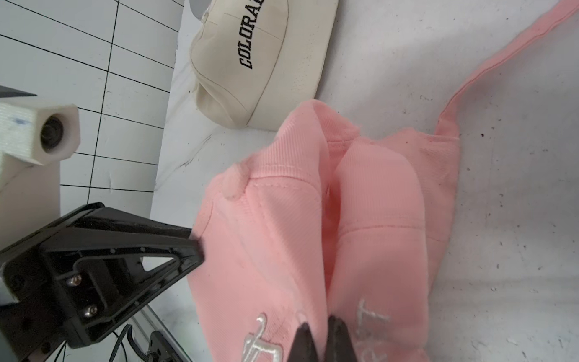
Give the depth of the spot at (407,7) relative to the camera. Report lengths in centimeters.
Approx. 23.0cm
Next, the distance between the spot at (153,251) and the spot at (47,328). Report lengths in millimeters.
Approx. 62mm
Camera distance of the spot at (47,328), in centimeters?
Approx. 17.4cm
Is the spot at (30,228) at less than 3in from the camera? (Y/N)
N
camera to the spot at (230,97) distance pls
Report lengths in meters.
Approx. 0.365m
